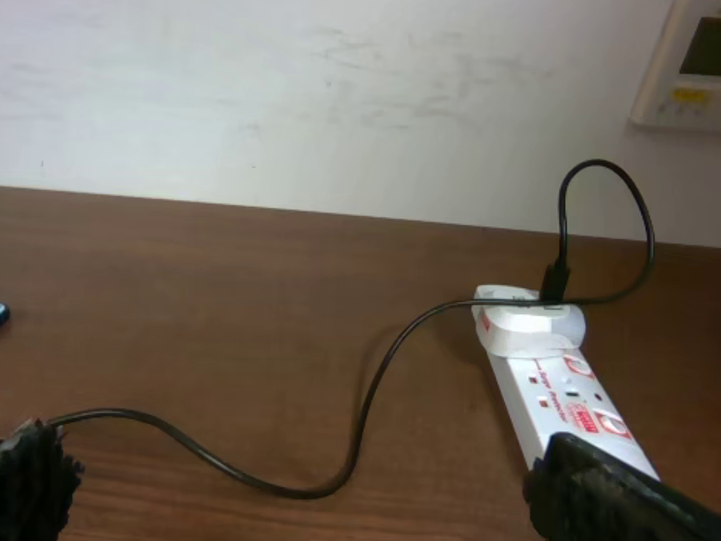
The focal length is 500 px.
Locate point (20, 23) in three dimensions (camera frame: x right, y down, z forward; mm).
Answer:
(-367, -267, 498)

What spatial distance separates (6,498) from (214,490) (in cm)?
21.5

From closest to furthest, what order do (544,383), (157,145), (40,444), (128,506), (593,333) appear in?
(40,444), (128,506), (544,383), (593,333), (157,145)

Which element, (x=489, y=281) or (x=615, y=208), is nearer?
(x=489, y=281)

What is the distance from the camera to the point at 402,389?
1.188 feet

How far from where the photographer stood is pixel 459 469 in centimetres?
30.6

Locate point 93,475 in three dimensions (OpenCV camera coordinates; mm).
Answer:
(-149, 114, 262)

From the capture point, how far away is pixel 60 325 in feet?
1.209

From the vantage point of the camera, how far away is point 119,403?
0.311 meters

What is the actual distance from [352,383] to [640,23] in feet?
1.583

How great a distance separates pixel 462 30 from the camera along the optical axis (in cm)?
53.4

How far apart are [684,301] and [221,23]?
55.2 centimetres

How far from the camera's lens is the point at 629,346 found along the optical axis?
1.472 feet

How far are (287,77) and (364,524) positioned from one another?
1.484 feet

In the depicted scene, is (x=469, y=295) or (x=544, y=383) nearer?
(x=544, y=383)

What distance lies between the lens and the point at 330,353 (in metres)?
0.384

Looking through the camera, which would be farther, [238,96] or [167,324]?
[238,96]

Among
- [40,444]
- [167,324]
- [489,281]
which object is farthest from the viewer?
[489,281]

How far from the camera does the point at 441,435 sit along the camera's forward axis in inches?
12.90

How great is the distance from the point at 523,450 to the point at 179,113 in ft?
1.590

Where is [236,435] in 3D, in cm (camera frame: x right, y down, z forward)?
(-7.7, 10.2, 30.3)

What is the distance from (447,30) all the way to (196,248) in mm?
348

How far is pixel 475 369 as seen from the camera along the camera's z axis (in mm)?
393
